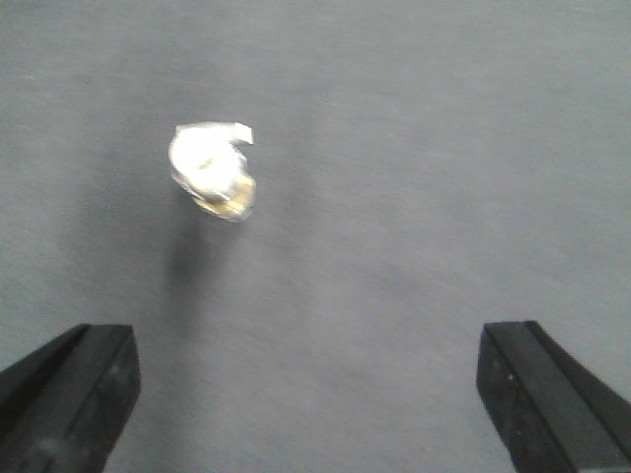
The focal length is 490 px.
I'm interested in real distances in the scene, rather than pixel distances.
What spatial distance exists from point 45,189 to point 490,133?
35.0 centimetres

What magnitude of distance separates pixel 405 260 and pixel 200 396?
0.175 metres

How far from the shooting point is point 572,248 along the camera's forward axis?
1.225 feet

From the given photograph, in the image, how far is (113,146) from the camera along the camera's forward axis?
38.2cm

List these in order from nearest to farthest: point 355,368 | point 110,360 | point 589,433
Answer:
point 589,433, point 110,360, point 355,368

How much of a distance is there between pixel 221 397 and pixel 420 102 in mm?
273

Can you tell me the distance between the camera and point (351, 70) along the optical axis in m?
0.406

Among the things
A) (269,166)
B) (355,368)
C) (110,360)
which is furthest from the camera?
(269,166)

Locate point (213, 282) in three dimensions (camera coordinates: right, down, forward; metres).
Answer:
(-0.066, 0.050, 0.357)

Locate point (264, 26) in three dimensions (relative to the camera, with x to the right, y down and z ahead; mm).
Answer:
(-33, -160, 415)

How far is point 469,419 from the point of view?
0.339m

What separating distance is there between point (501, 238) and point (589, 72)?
170 mm

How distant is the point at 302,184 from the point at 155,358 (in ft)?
0.539

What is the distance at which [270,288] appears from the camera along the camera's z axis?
357mm

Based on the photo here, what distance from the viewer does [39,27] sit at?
406 mm

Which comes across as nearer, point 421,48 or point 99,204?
point 99,204

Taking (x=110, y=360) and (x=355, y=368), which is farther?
(x=355, y=368)

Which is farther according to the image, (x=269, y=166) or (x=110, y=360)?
(x=269, y=166)

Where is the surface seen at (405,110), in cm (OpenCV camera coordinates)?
(8.3, -8.5, 39.8)

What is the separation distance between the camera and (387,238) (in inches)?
14.53

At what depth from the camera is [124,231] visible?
365 millimetres

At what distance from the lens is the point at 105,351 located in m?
0.097

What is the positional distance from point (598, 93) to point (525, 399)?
406 mm
